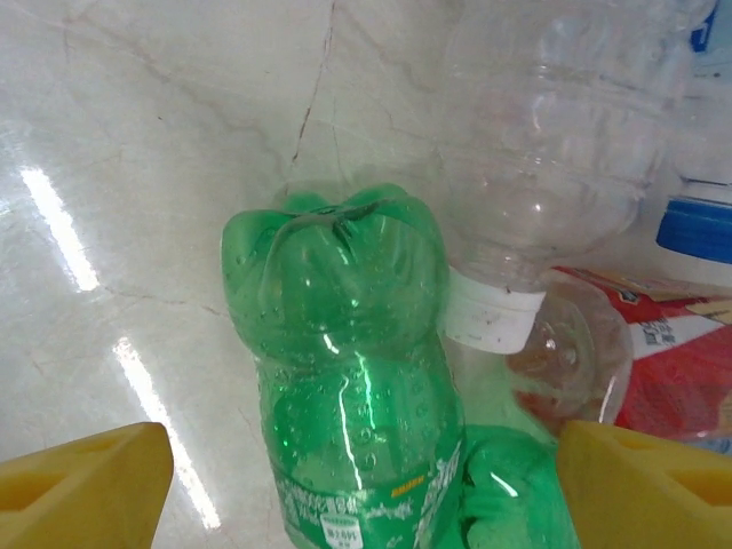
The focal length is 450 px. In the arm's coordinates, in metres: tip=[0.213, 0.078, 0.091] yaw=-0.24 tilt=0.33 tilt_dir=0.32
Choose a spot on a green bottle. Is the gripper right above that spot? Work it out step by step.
Green bottle: at (336, 288)
Going straight down, the gripper lands at: (342, 402)
Error right in the image ≈ 0.000 m
Error up in the image ≈ 0.029 m
Image right, in the arm's axes = (cos(yaw), sin(yaw)) = (cos(-0.24), sin(-0.24)) = (0.971, -0.238)
Image up, in the arm's axes = (-sin(yaw), cos(yaw)) = (0.238, 0.971)
Move = error right · image right + error up · image up = 0.000 · (0.971, -0.238) + 0.029 · (0.238, 0.971) = (0.007, 0.028) m
New position = tip + move = (0.213, 0.078) + (0.007, 0.028) = (0.220, 0.106) m
Distance to move = √(0.007² + 0.028²) = 0.029 m
Lined up (within 0.02 m)? 0.029 ≥ 0.02, so no
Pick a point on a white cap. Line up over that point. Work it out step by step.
White cap: at (488, 319)
Going straight down, the gripper lands at: (342, 402)
Error right in the image ≈ 0.048 m
Error up in the image ≈ 0.011 m
Image right, in the arm's axes = (cos(yaw), sin(yaw)) = (cos(-0.24), sin(-0.24)) = (0.971, -0.238)
Image up, in the arm's axes = (-sin(yaw), cos(yaw)) = (0.238, 0.971)
Move = error right · image right + error up · image up = 0.048 · (0.971, -0.238) + 0.011 · (0.238, 0.971) = (0.049, -0.001) m
New position = tip + move = (0.213, 0.078) + (0.049, -0.001) = (0.262, 0.077) m
Distance to move = √(0.049² + (-0.001)²) = 0.049 m
Lined up to begin with (within 0.02 m)? 0.049 ≥ 0.02, so no
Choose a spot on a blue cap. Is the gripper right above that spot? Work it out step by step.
Blue cap: at (694, 229)
Going straight down, the gripper lands at: (342, 402)
Error right in the image ≈ 0.131 m
Error up in the image ≈ 0.032 m
Image right, in the arm's axes = (cos(yaw), sin(yaw)) = (cos(-0.24), sin(-0.24)) = (0.971, -0.238)
Image up, in the arm's axes = (-sin(yaw), cos(yaw)) = (0.238, 0.971)
Move = error right · image right + error up · image up = 0.131 · (0.971, -0.238) + 0.032 · (0.238, 0.971) = (0.135, 0.000) m
New position = tip + move = (0.213, 0.078) + (0.135, 0.000) = (0.348, 0.078) m
Distance to move = √(0.135² + 0.000²) = 0.135 m
Lined up (within 0.02 m)? 0.135 ≥ 0.02, so no
